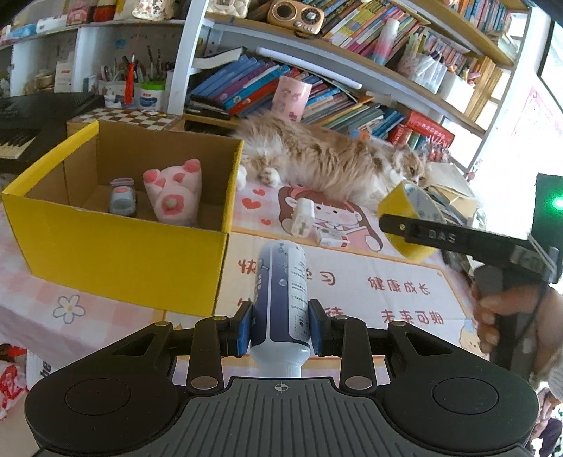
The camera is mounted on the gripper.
<question>Would you say the small grey toy car @ (122,199) sits under 5 inches away from the camera?
1: No
2: Yes</question>
<answer>1</answer>
<question>Work out how far the white charger plug @ (302,216) is from the camera's viewpoint.
1: 29.9 inches
2: 15.2 inches</question>
<answer>2</answer>
<question>From where the camera sits, does the small white box @ (330,236) lie nearer than the pink plush toy @ (174,193)?
1: No
2: Yes</question>
<answer>1</answer>
<question>Figure out whether the yellow cardboard box @ (119,253) or the spot at (187,82) is nearer the camera.
1: the spot at (187,82)
2: the yellow cardboard box @ (119,253)</question>
<answer>2</answer>
<question>need distance the yellow cardboard box @ (119,253) to the small white box @ (330,236)
1: 11.9 inches
2: 29.8 inches
3: 18.9 inches
4: 7.5 inches</question>
<answer>1</answer>
